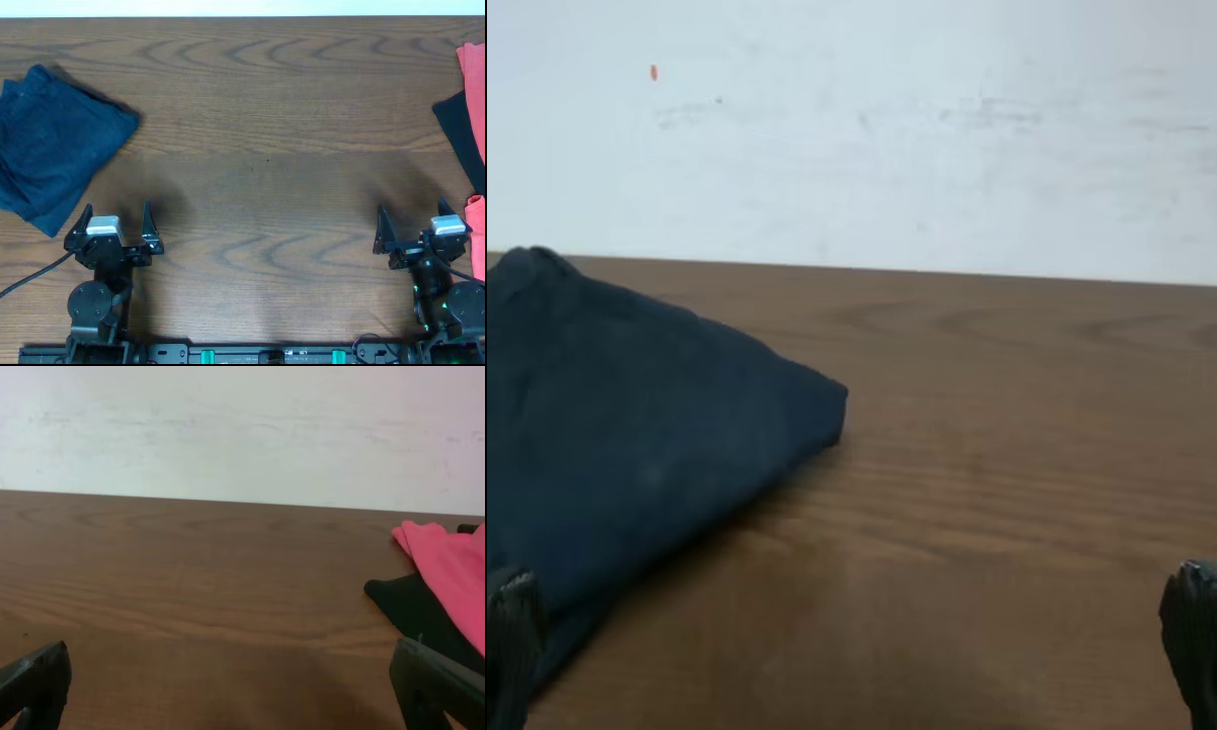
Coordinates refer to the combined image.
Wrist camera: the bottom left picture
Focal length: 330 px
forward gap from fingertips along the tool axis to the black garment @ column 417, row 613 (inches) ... 8
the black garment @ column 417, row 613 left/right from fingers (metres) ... 0.20 to the right
